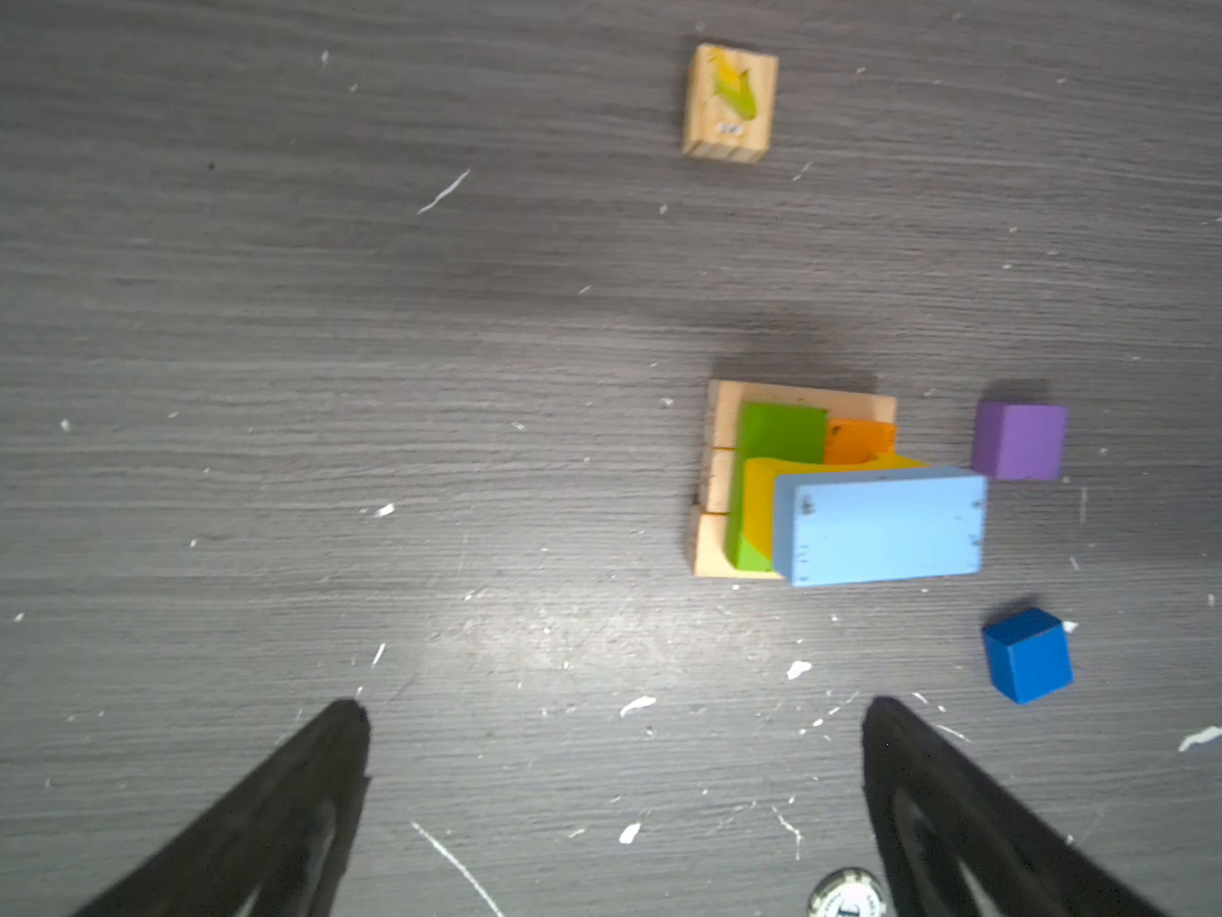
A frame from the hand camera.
Between the claim that the blue cube seen at 1026,641 is further left than the tan picture block seen at 730,78 and the claim that the tan picture block seen at 730,78 is further left than the blue cube seen at 1026,641, which is mistaken, the second claim or the first claim?
The first claim.
If you're looking at the blue cube seen at 1026,641 in the image and want to look at the tan picture block seen at 730,78 next, which way do you shift your gaze, right or left?
Left.
